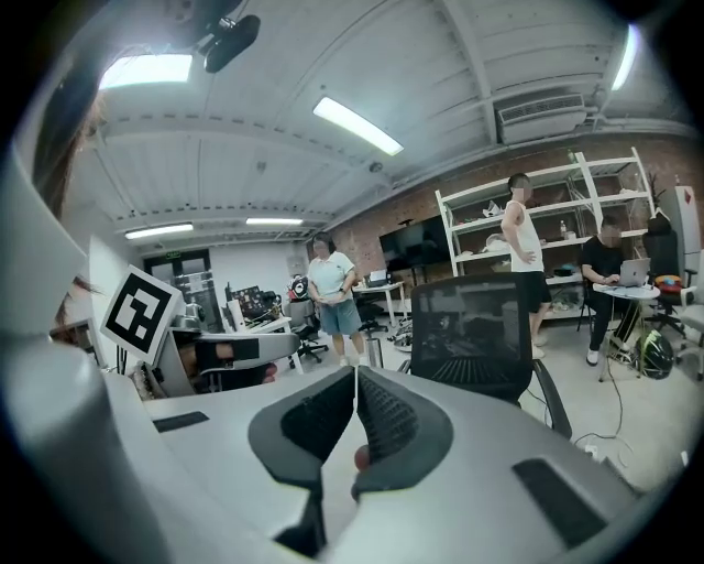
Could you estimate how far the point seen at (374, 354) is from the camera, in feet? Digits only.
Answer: 1.1
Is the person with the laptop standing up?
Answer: No, they are sitting.
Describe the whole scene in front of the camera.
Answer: A dark two-jawed gripper points into a bright workshop or office with a brick wall, white shelves, desks and office chairs. Two people are standing, and another sits at a small table with a laptop. A square black-and-white marker is on the left, and long lights hang from the pale ceiling.
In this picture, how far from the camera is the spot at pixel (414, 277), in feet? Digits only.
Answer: 9.8
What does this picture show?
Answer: It shows a fisheye view past a gripper's dark jaws into a room with several people, office chairs, desks and white shelving.
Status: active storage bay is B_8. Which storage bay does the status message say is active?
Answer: B_8
